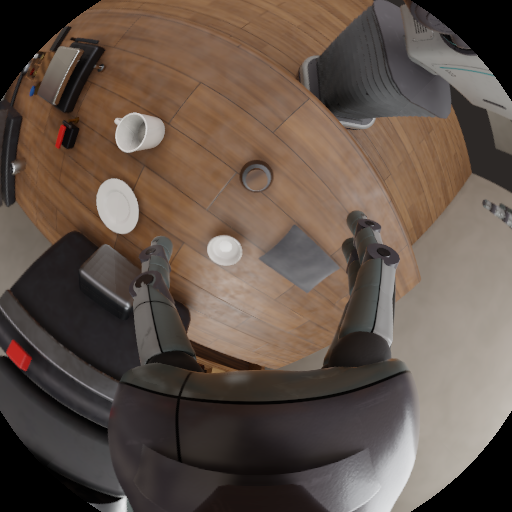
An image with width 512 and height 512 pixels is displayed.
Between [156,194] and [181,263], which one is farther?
[181,263]

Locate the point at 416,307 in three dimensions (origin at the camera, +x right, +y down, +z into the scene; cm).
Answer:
(152.2, 48.8, 117.8)

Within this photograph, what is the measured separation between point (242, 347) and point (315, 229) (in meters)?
0.67

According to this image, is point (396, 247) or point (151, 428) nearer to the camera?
point (151, 428)

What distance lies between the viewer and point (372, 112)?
50.3cm

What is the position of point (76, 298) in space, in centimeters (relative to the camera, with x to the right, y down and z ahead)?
(-47.5, 11.3, 29.7)

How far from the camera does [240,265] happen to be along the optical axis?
1.698 feet

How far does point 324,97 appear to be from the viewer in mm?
636

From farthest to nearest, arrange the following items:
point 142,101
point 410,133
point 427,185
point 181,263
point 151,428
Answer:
1. point 427,185
2. point 410,133
3. point 181,263
4. point 142,101
5. point 151,428

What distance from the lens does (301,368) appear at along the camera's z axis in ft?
6.09

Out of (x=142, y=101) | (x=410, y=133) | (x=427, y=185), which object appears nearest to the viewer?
(x=142, y=101)

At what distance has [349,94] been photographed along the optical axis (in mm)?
445

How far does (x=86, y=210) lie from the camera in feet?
1.29

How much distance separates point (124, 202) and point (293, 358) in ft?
3.49

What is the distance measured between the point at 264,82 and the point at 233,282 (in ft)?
1.79

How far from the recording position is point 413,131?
33.80 inches

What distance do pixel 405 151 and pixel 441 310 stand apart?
1431 mm

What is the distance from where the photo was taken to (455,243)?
101.7 cm

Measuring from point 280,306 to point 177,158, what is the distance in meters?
0.56

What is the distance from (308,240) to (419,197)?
5.740 ft

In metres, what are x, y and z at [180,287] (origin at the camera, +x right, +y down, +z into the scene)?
(-0.257, 0.107, 0.570)

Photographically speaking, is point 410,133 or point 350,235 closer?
point 350,235

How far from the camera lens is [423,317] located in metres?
1.07
